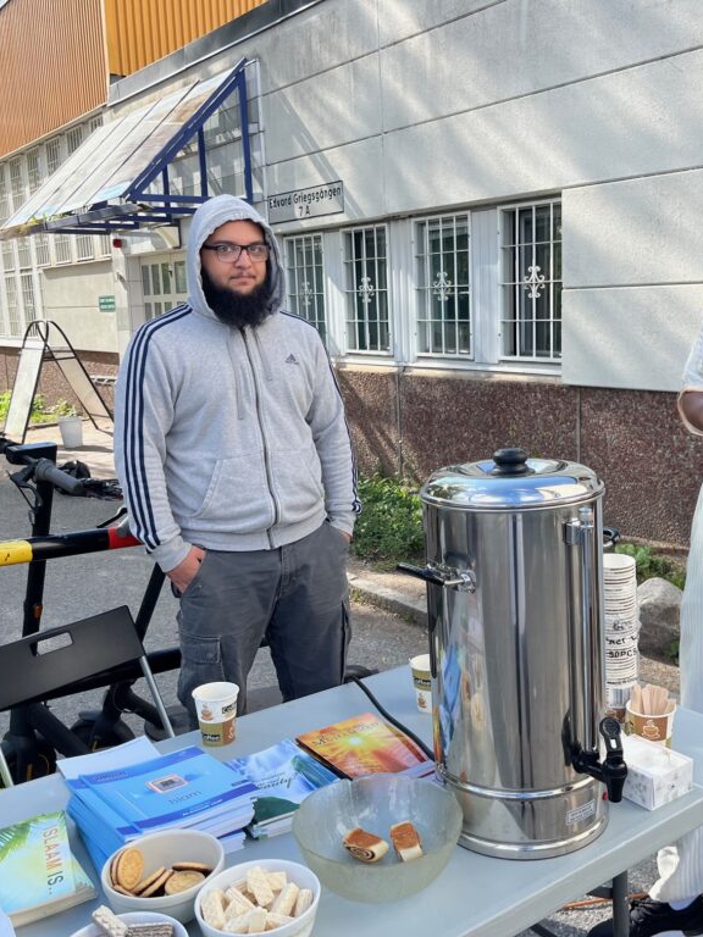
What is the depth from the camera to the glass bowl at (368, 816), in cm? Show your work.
Edge pixels: (291, 829), (462, 829)
Actual size parallel to the image plane ~ 26.5 cm
Apparent size = 462 - 291 = 171 px
Focal length ~ 910 px
Distance from the camera = focal length * actual size / apparent size = 910 * 26.5 / 171 = 141.0 cm
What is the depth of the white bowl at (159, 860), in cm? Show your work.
Edge pixels: (102, 868), (222, 867)
Actual size parallel to the image plane ~ 18.5 cm
Apparent size = sqrt((222 - 102)**2 + (868 - 867)**2) = 120 px
Distance from the camera = focal length * actual size / apparent size = 910 * 18.5 / 120 = 140.3 cm
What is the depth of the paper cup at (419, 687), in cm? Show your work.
Edge pixels: (419, 654), (423, 713)
Actual size parallel to the image plane ~ 13.1 cm
Apparent size = sqrt((423 - 419)**2 + (713 - 654)**2) = 59 px
Distance from the camera = focal length * actual size / apparent size = 910 * 13.1 / 59 = 202.1 cm
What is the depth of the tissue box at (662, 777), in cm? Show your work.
Edge pixels: (649, 740), (649, 810)
Actual size parallel to the image plane ~ 12.3 cm
Apparent size = 810 - 740 = 70 px
Distance from the camera = focal length * actual size / apparent size = 910 * 12.3 / 70 = 159.9 cm
